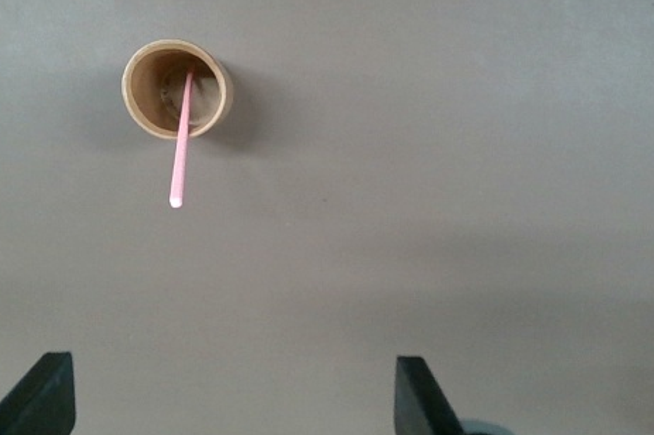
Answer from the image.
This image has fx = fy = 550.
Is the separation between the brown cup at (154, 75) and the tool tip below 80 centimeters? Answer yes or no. Yes.
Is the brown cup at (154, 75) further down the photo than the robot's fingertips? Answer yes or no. No.
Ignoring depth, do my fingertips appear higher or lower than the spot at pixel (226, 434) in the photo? Higher.
